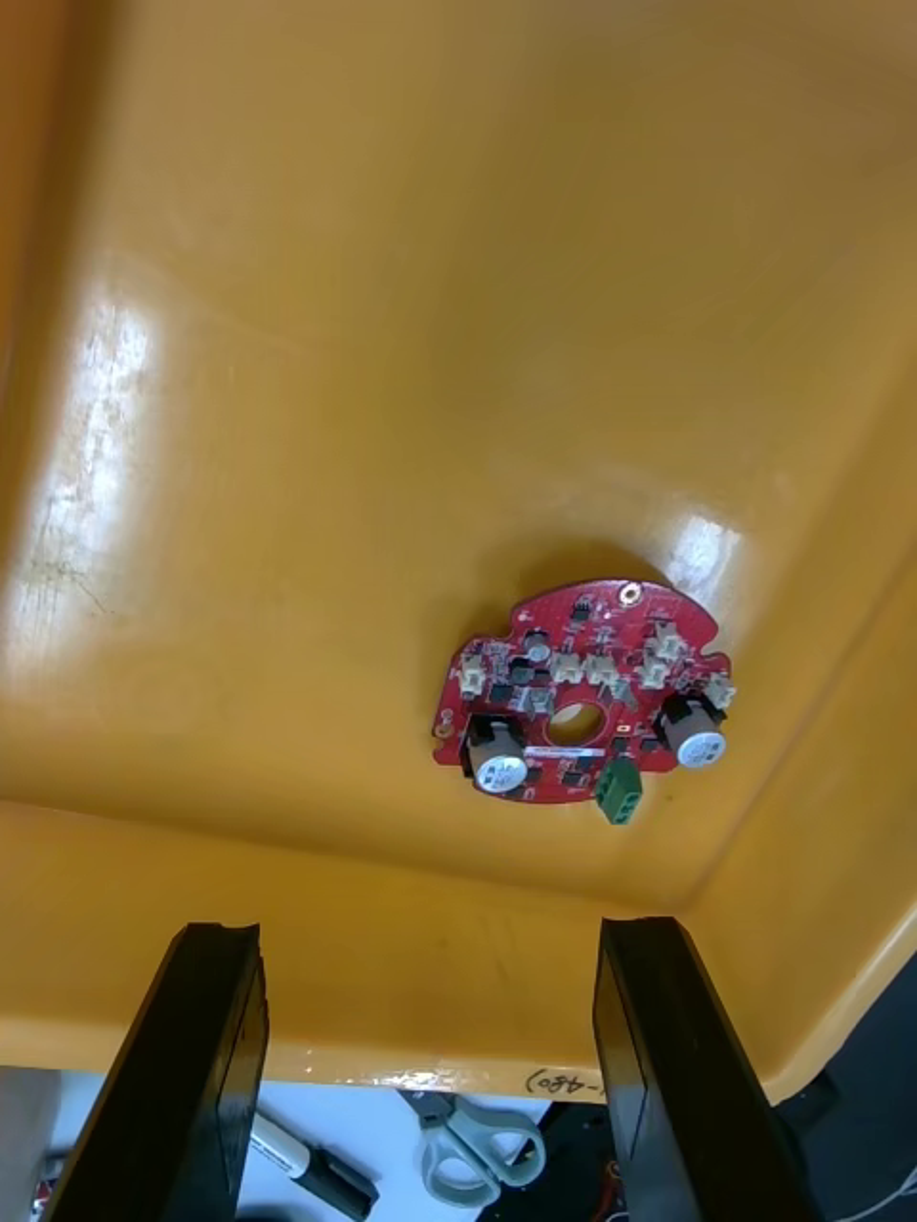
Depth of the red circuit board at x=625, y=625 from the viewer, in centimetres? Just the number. 21.8
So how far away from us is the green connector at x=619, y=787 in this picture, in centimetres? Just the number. 24.3
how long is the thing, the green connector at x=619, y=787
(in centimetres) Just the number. 2.2
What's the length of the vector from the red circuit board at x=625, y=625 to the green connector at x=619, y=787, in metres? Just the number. 0.059
